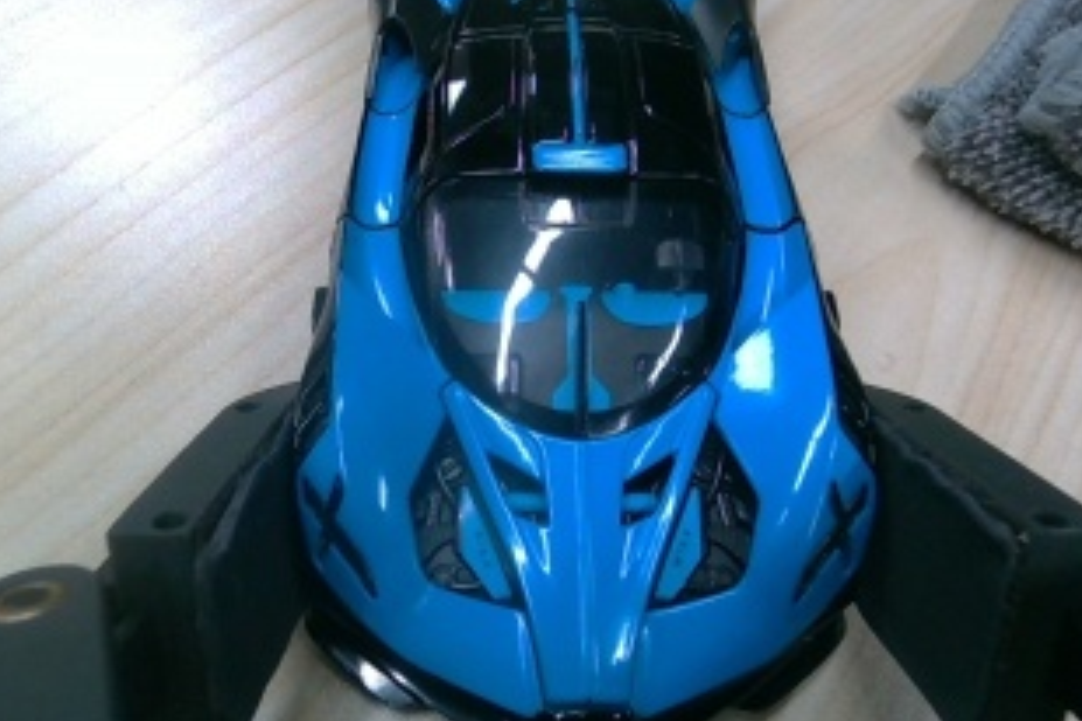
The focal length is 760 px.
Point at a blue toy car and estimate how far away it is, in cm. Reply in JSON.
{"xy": [583, 421], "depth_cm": 7.9}
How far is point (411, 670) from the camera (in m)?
0.073
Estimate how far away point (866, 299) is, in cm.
12.7
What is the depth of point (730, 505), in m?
0.076
